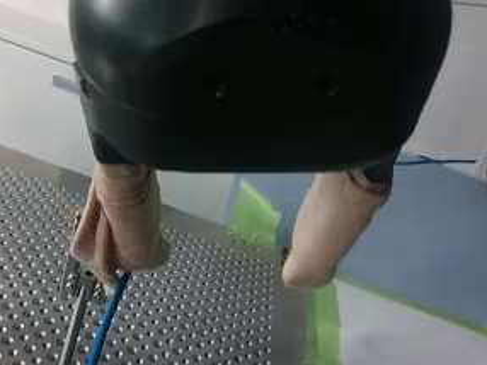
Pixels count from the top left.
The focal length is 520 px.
> From this vantage point, how far off is the green tape seen at (254, 220)? Measure in cm. Reply in plain English.
79.1 cm, roughly.
> How wide does the hand have to open to take the green tape seen at (254, 220)? Measure in cm. Reply in plain English.
Approximately 7.3 cm.
